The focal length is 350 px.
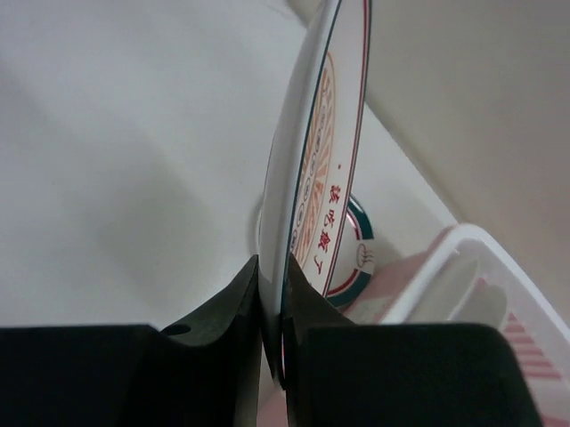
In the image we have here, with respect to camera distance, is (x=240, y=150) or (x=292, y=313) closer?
(x=292, y=313)

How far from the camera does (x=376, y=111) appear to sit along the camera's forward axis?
1.960 feet

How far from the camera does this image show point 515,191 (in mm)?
518

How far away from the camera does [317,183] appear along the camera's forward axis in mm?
177

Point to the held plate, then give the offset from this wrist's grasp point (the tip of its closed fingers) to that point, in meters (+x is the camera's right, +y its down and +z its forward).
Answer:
(316, 196), offset (0.020, -0.029, 0.030)

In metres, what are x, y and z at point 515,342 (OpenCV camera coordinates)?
(0.307, 0.171, 0.467)

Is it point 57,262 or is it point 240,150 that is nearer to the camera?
point 57,262

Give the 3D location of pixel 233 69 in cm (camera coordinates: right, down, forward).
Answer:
(-7.6, -20.9, 50.0)

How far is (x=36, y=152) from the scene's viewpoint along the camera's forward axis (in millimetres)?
370

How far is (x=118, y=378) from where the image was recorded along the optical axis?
31 mm

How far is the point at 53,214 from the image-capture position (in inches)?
14.27

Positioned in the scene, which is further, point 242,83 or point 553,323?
point 242,83

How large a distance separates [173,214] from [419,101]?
39.8cm

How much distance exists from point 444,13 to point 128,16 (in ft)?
1.333

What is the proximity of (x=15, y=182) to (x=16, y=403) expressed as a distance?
0.416 meters

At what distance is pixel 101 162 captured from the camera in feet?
1.292

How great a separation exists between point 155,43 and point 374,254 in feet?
1.354

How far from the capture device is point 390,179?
1.869ft
